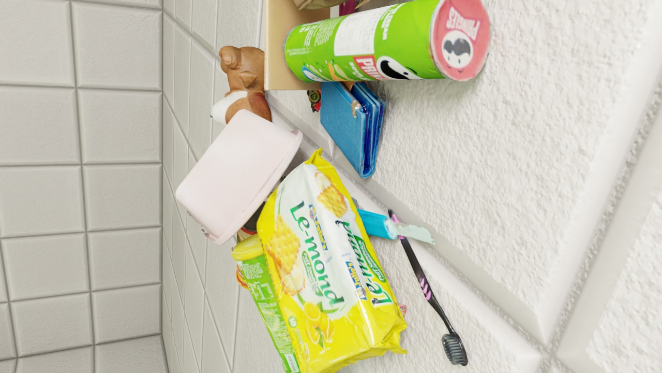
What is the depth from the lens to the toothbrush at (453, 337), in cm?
49.4
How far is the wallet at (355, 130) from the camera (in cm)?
59.3
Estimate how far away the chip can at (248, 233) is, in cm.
88.1
